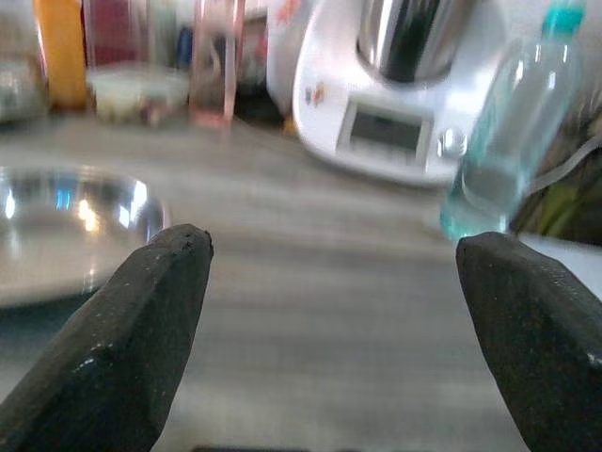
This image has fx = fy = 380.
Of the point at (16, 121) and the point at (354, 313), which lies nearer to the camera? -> The point at (354, 313)
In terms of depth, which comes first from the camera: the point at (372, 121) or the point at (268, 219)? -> The point at (268, 219)
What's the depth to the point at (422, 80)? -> 52.8 cm
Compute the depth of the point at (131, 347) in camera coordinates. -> 6.0 cm
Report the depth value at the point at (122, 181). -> 29.4 cm
